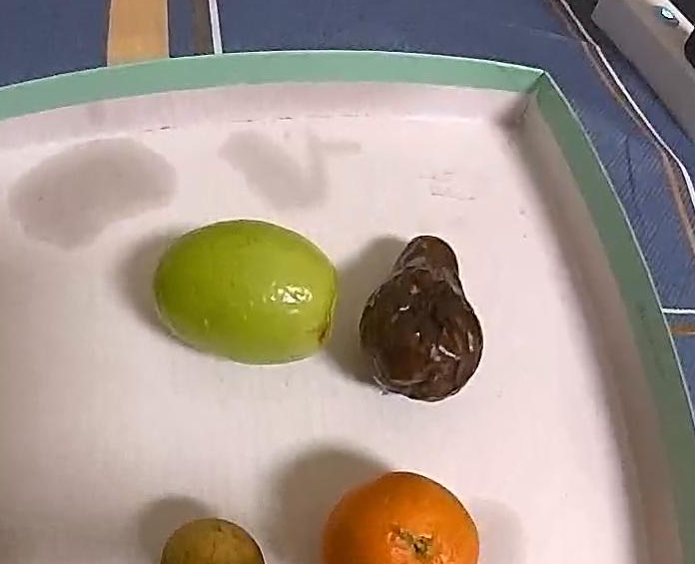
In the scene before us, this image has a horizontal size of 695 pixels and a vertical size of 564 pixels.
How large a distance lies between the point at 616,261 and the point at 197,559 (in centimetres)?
16.6

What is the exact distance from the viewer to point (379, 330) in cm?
16.3

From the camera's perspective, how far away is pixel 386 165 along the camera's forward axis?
227 mm

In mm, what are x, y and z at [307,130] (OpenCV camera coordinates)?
(-13, -59, 231)

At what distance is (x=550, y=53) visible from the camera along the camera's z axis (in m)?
0.291

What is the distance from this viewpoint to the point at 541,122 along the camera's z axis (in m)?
0.236

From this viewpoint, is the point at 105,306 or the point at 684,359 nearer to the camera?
the point at 105,306

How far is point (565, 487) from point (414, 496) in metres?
0.066

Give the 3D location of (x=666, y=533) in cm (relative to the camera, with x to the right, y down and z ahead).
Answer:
(10.4, 6.8, 16.3)

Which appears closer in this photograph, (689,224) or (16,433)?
(16,433)

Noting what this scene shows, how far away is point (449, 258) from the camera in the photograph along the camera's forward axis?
0.620 ft

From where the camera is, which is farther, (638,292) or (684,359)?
(684,359)

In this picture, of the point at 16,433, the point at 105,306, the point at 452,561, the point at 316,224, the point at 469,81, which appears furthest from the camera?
the point at 469,81

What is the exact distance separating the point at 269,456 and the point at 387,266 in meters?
0.075

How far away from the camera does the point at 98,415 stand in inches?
6.39

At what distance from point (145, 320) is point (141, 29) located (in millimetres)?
147

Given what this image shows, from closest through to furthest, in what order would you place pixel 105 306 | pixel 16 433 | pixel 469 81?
pixel 16 433, pixel 105 306, pixel 469 81

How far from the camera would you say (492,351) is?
0.193 m

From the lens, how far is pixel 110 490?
0.498 ft

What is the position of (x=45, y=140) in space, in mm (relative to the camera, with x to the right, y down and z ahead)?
(-111, -61, 213)

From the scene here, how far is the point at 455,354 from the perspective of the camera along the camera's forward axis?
0.157 m

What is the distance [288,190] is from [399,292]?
0.068 meters

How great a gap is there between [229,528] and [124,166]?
0.138 m
